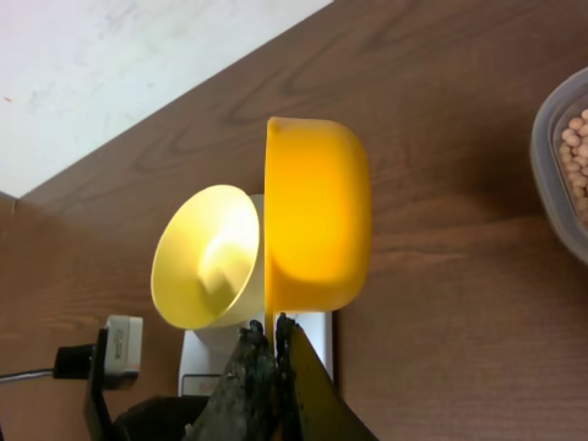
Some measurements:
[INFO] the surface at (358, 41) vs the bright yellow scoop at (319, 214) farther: the surface at (358, 41)
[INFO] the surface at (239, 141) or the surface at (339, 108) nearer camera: the surface at (339, 108)
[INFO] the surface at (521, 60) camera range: 31.7 centimetres
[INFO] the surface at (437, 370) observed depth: 26.3 centimetres
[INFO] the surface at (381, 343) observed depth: 28.9 centimetres
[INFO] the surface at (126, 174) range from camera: 62.2 centimetres
